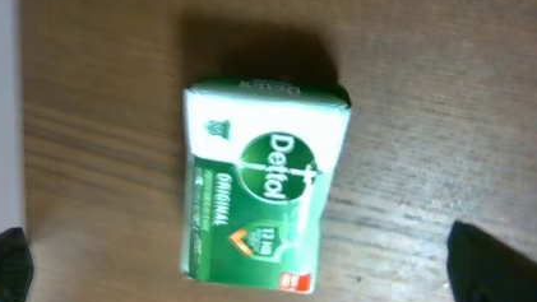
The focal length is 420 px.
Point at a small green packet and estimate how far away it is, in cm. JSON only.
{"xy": [267, 126], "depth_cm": 14.1}
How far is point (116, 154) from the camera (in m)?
0.19
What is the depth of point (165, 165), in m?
0.19
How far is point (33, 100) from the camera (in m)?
0.19
